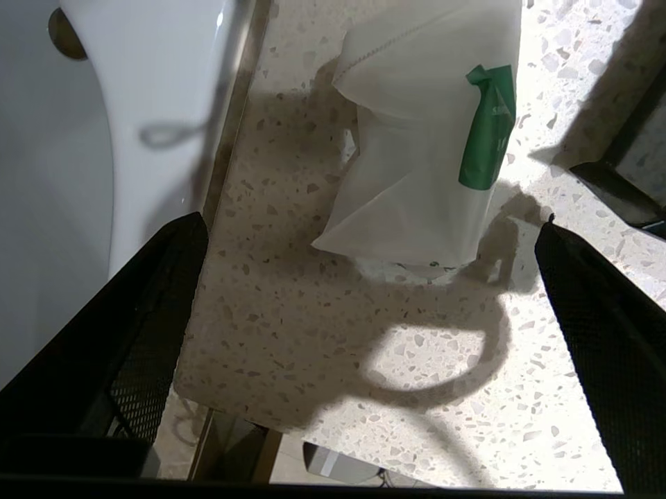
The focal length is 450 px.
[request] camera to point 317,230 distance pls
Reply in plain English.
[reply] The camera is 6.2 inches from point 317,230.
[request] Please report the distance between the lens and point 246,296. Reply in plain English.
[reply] About 6.7 inches from the camera.
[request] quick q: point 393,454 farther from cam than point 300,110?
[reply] Yep
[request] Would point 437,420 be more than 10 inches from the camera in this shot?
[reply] Nope
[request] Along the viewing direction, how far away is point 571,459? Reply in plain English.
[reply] Depth: 7.2 inches.
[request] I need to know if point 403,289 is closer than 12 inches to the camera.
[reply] Yep
